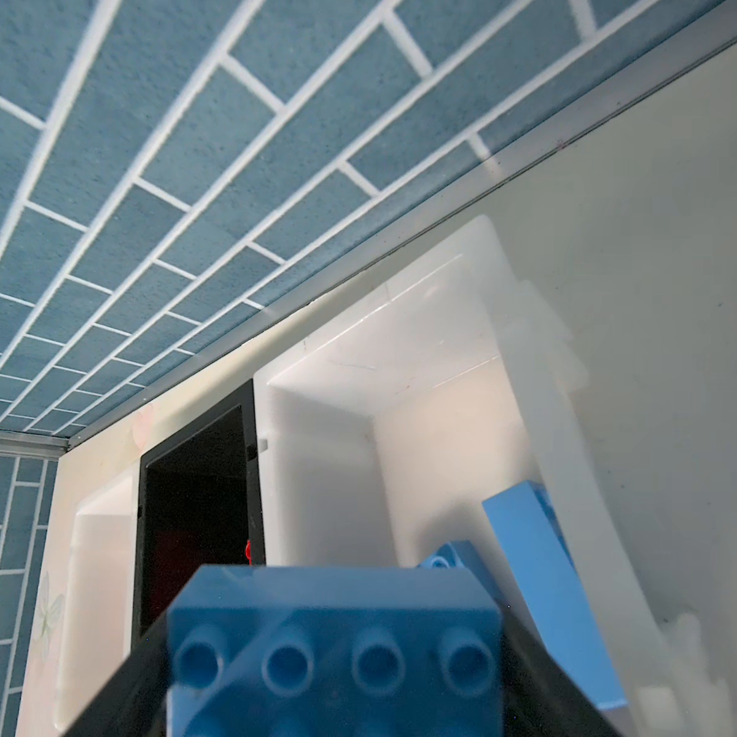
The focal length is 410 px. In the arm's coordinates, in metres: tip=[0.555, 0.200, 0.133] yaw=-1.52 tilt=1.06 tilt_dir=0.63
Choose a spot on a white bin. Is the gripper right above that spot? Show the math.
White bin: at (414, 408)
Going straight down, the gripper lands at: (520, 589)
Offset right in the image ~ -0.041 m
Offset up in the image ~ 0.081 m
Image right, in the arm's axes = (cos(yaw), sin(yaw)) = (cos(-1.52), sin(-1.52)) = (0.051, -0.999)
Image up, in the arm's axes = (-sin(yaw), cos(yaw)) = (0.999, 0.051)
Move = offset right * image right + offset up * image up = -0.041 * (0.051, -0.999) + 0.081 * (0.999, 0.051) = (0.079, 0.045) m
Target = tip + move = (0.555, 0.200) + (0.079, 0.045) = (0.634, 0.245) m
Distance to move = sqrt(0.079**2 + 0.045**2) = 0.091 m
Lined up (within 0.02 m)? 0.091 >= 0.02, so no
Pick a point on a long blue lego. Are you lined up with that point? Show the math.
Long blue lego: at (521, 513)
Going straight down, the gripper lands at: (520, 589)
Offset right in the image ~ 0.016 m
Offset up in the image ~ 0.026 m
Image right, in the arm's axes = (cos(yaw), sin(yaw)) = (cos(-1.52), sin(-1.52)) = (0.051, -0.999)
Image up, in the arm's axes = (-sin(yaw), cos(yaw)) = (0.999, 0.051)
Move = offset right * image right + offset up * image up = 0.016 * (0.051, -0.999) + 0.026 * (0.999, 0.051) = (0.027, -0.015) m
Target = tip + move = (0.555, 0.200) + (0.027, -0.015) = (0.582, 0.185) m
Distance to move = sqrt(0.027**2 + (-0.015)**2) = 0.031 m
Lined up (within 0.02 m)? 0.031 >= 0.02, so no
